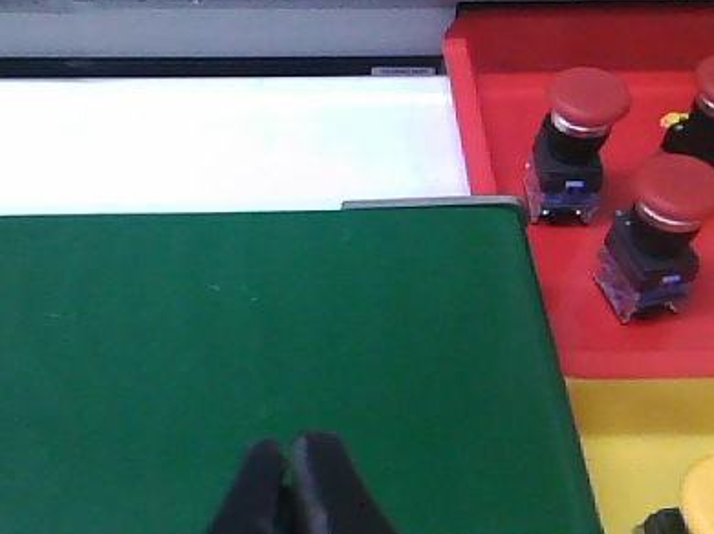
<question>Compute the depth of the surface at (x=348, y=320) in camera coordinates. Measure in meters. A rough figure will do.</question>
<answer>about 0.35 meters</answer>
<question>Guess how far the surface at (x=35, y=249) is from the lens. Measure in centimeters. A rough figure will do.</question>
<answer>about 36 centimeters</answer>
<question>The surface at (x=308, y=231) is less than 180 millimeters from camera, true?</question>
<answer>no</answer>
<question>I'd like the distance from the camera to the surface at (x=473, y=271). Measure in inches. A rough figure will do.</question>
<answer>about 14 inches</answer>
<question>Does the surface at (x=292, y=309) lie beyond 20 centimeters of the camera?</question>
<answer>yes</answer>
